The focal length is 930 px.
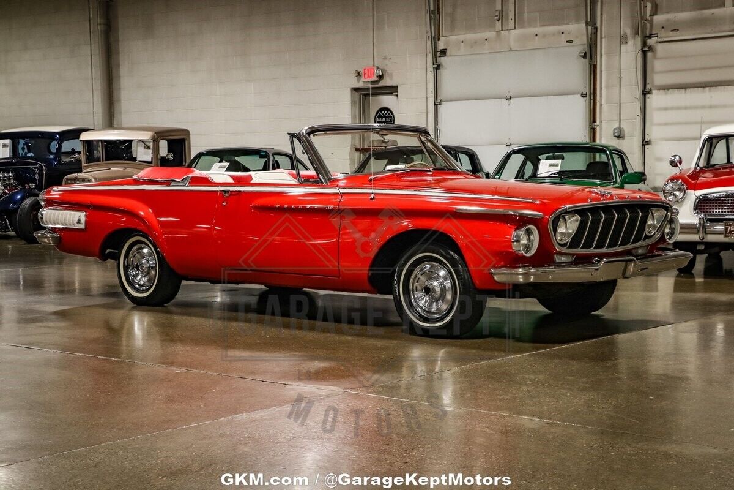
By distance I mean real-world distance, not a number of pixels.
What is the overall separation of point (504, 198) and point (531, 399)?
1741mm

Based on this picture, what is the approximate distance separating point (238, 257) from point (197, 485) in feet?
12.5

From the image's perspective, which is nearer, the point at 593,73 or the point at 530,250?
the point at 530,250

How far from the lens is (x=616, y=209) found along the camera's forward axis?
6426 millimetres

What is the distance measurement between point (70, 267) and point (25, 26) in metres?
13.7

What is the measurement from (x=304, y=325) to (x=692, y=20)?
35.9 feet

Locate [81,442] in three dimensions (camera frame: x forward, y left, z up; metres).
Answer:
(3.99, 1.22, -0.84)

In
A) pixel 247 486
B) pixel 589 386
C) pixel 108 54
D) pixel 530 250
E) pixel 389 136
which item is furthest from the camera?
pixel 108 54

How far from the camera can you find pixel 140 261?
26.2ft

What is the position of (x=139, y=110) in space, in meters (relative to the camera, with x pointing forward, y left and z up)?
(21.56, 5.25, 3.10)

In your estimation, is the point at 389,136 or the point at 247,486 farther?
the point at 389,136

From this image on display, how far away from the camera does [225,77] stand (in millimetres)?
20172

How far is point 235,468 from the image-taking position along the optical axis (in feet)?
11.8

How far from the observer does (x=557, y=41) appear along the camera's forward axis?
1647 centimetres

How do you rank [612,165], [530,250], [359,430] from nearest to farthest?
[359,430]
[530,250]
[612,165]

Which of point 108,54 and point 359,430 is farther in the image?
point 108,54

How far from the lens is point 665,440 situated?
155 inches

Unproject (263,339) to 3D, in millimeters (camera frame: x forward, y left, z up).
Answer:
(6414, 713, -650)

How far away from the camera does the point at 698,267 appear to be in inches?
432

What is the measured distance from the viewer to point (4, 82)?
23.5 meters

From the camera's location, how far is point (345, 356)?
5.82 m

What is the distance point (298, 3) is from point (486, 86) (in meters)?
4.56

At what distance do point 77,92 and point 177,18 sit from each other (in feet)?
11.2
